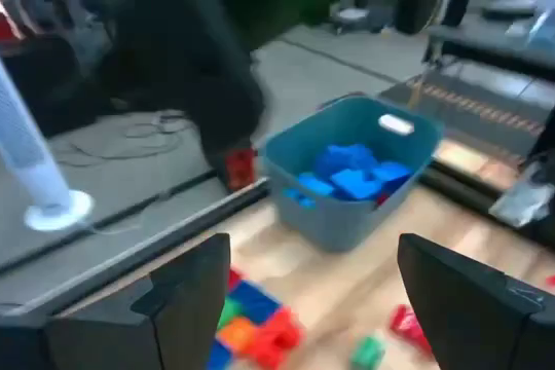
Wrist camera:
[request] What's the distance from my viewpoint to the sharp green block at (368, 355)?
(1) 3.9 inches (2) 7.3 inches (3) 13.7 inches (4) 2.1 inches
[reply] (3) 13.7 inches
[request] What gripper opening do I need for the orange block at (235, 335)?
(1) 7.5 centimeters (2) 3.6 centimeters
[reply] (2) 3.6 centimeters
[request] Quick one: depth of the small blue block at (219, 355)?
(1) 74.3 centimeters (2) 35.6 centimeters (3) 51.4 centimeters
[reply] (2) 35.6 centimeters
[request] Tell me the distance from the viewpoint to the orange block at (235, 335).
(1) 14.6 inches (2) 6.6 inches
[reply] (1) 14.6 inches
